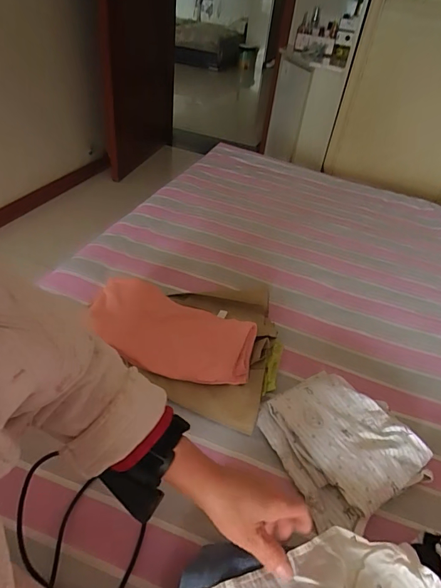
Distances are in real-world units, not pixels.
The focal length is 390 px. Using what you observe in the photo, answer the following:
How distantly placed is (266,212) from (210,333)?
0.64 meters

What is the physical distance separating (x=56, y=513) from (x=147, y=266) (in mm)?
559

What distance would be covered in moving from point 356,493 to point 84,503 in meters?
0.36

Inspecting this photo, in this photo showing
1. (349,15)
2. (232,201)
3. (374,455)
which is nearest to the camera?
(374,455)

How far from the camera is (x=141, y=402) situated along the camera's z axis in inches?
14.72

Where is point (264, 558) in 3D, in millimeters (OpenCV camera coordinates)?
(41, 249, 364)

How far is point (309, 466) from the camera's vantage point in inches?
21.81

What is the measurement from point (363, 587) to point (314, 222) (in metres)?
0.92

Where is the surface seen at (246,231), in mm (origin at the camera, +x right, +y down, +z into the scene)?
(75, -179, 1105)

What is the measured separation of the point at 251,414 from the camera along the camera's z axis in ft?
1.99

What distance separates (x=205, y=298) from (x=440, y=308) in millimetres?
566

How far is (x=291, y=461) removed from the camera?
570 millimetres

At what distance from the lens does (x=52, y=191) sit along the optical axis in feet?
7.50

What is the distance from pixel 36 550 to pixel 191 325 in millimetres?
383

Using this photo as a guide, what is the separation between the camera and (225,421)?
609mm

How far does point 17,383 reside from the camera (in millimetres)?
191

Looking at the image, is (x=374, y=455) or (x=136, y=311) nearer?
(x=374, y=455)

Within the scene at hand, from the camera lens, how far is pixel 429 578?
0.41 metres

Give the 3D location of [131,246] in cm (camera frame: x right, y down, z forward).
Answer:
(-22.6, -12.1, 98.3)

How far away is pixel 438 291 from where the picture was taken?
95.8 cm

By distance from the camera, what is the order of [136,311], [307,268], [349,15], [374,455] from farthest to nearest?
[349,15]
[307,268]
[136,311]
[374,455]

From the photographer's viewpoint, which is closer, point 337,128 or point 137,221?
point 137,221

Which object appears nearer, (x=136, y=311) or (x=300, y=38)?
(x=136, y=311)
